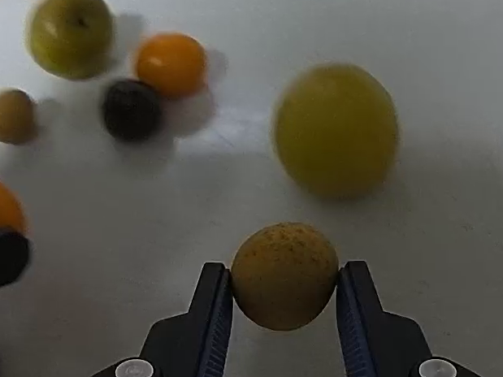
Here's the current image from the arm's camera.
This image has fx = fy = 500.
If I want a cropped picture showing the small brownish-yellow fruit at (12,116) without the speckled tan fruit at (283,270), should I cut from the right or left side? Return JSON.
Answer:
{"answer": "right"}
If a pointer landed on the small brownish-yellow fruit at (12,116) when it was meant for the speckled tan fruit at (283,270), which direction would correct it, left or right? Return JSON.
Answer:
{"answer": "right"}
